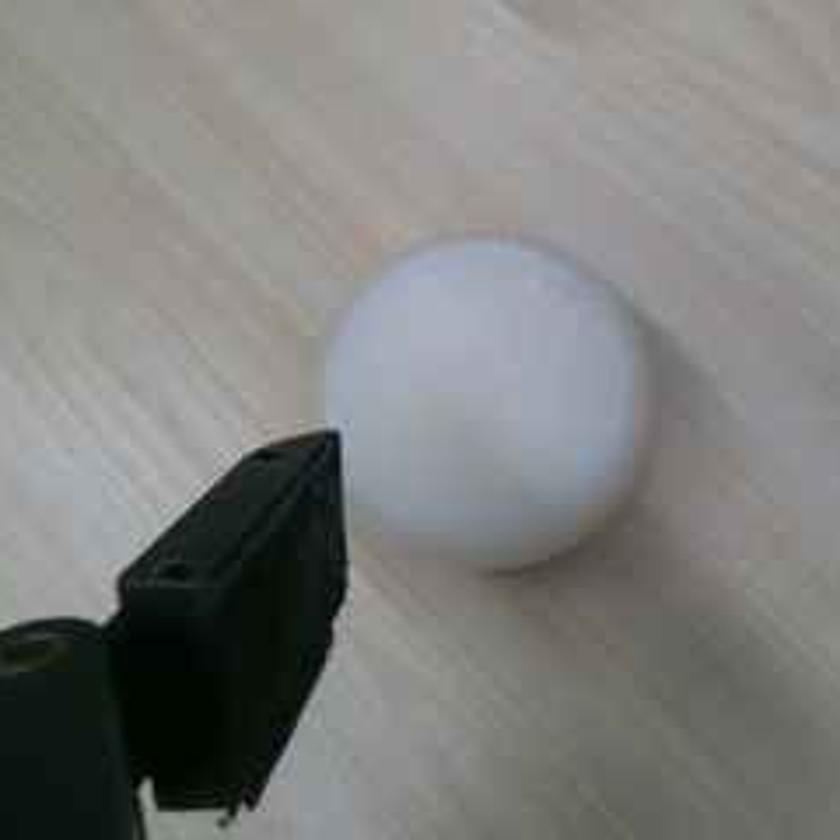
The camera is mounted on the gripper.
<question>Would you mind estimating how wide the white ball is?
1: 38 millimeters 2: 60 millimeters 3: 24 millimeters</question>
<answer>2</answer>
<question>Range to the white ball?
1: 298 millimeters 2: 66 millimeters 3: 141 millimeters 4: 633 millimeters</question>
<answer>3</answer>
